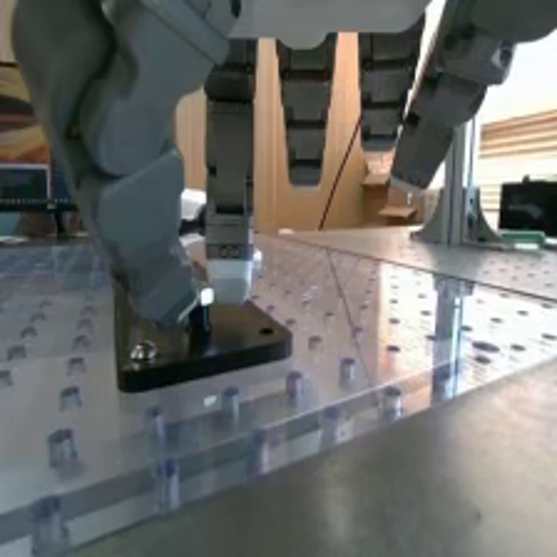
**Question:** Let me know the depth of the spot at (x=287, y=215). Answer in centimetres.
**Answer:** Roughly 304.7 centimetres.

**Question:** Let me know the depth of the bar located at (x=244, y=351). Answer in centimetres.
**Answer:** Roughly 13.2 centimetres.

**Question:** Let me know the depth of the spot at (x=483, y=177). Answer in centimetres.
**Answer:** Roughly 250.6 centimetres.

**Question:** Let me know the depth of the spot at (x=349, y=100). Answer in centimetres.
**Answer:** Roughly 324.3 centimetres.

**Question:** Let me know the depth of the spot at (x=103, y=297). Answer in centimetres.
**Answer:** Roughly 23.2 centimetres.

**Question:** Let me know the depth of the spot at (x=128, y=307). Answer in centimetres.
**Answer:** Roughly 17.5 centimetres.

